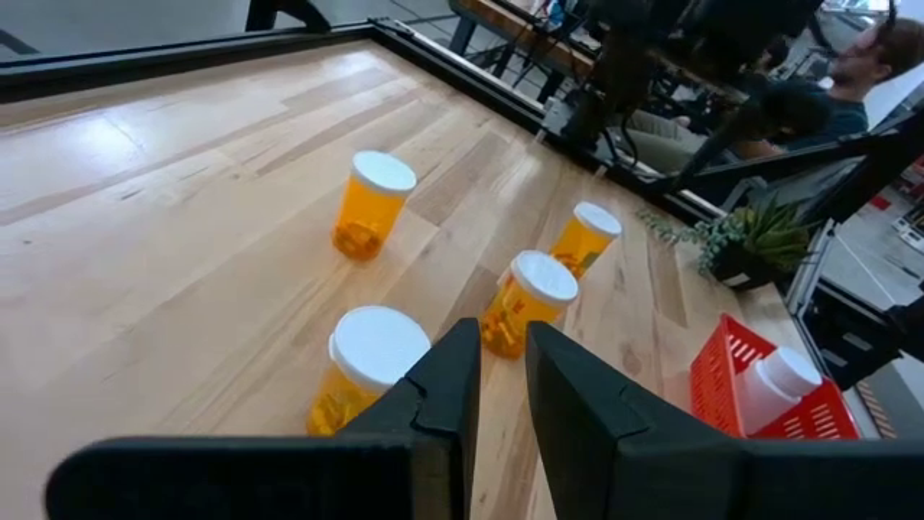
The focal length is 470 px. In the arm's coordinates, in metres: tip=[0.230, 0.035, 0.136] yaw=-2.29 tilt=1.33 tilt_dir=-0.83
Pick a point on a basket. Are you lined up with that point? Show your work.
Basket: at (819, 419)
Where the gripper would land if lowered straight down: below the picture
Offset right in the picture ≈ 0.340 m
Offset up in the picture ≈ 0.150 m
Picture right, in the arm's axes = (cos(yaw), sin(yaw)) = (cos(-2.29), sin(-2.29)) = (-0.659, -0.752)
Picture up, in the arm's axes = (-sin(yaw), cos(yaw)) = (0.752, -0.659)
Move = offset right × picture right + offset up × picture up = 0.340 × (-0.659, -0.752) + 0.150 × (0.752, -0.659) = (-0.111, -0.355) m
Goal = tip + move = (0.230, 0.035) + (-0.111, -0.355) = (0.119, -0.320) m
Length of the move = √((-0.111)² + (-0.355)²) = 0.372 m
Lined up (within 0.02 m)? 0.372 ≥ 0.02, so no
